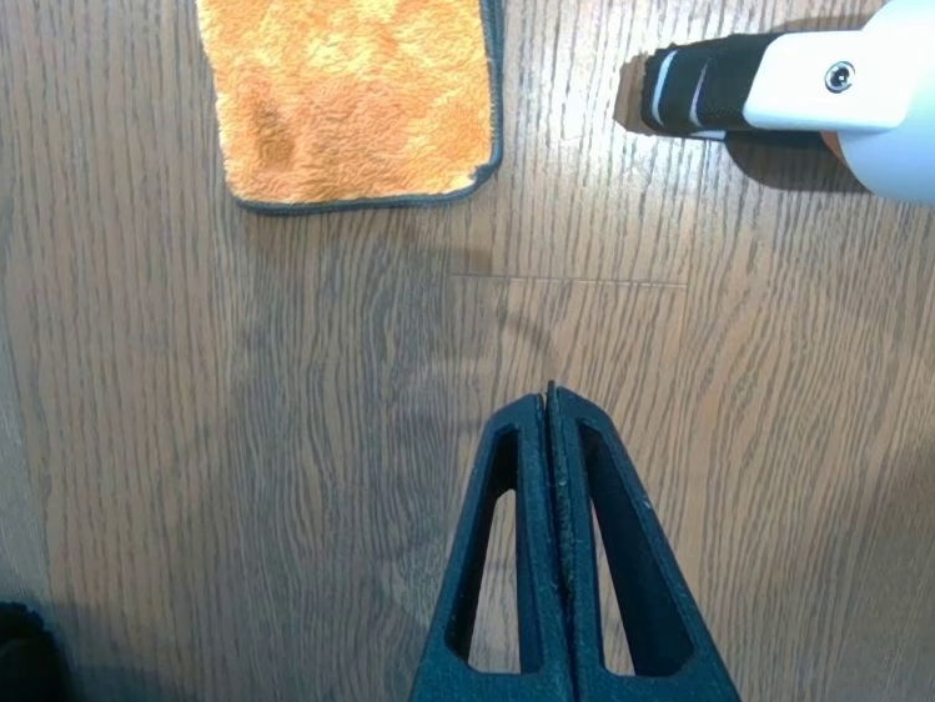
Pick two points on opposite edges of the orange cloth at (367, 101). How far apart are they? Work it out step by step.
True size ~ 13.9 cm
Endpoints: (216, 101), (496, 101)
Size in the image = 496 - 216 = 280 px
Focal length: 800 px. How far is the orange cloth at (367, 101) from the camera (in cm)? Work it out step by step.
Depth = focal length * true size / size in the image = 800 * 13.9 / 280 = 39.7 cm
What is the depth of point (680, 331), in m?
0.433
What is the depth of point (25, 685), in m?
0.479
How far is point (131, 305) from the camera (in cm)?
44.0
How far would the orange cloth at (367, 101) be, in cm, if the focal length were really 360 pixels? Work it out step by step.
Depth = focal length * true size / size in the image = 360 * 13.9 / 280 = 17.9 cm
